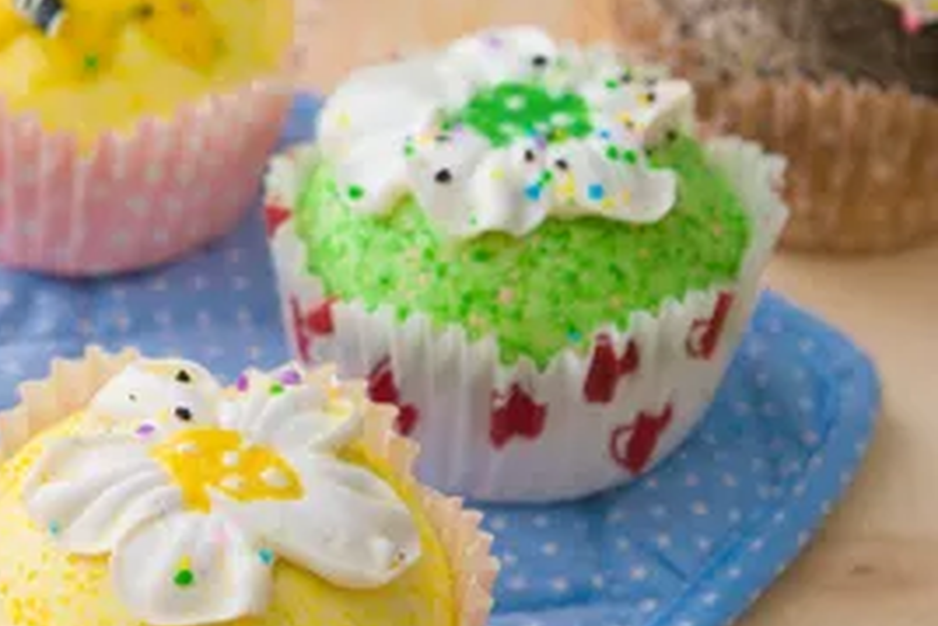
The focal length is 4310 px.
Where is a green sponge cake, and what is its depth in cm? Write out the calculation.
Location: (523, 257)
Endpoints: (278, 162), (736, 340)
Size in the image = √((736 − 278)² + (340 − 162)²) = 491 px
Real size ≈ 6.7 cm
Distance = focal length × real size ÷ size in the image = 4310 × 6.7 ÷ 491 = 58.8 cm
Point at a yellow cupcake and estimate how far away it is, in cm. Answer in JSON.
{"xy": [204, 617], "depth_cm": 51.3}
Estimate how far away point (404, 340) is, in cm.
57.8
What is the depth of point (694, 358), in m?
0.586
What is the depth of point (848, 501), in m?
0.600
